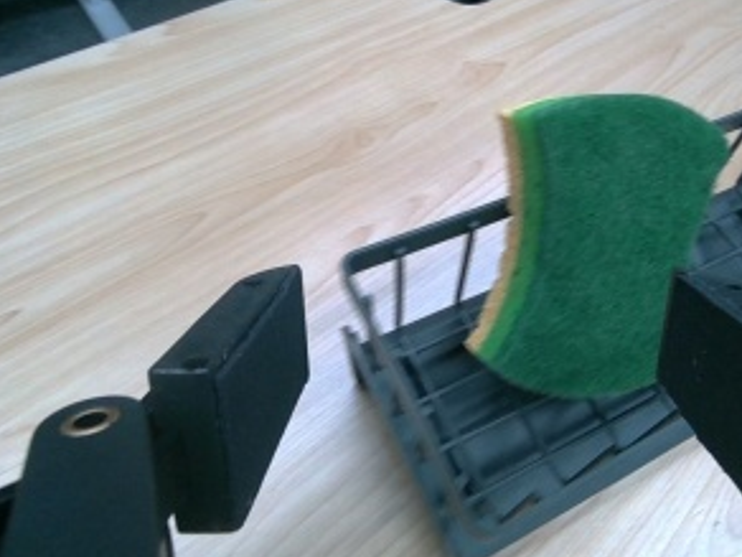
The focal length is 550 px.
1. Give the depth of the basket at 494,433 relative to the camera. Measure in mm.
222 mm
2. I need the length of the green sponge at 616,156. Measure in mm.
98 mm
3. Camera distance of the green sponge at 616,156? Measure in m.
0.166 m
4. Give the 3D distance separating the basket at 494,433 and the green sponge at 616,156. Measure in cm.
11.9 cm
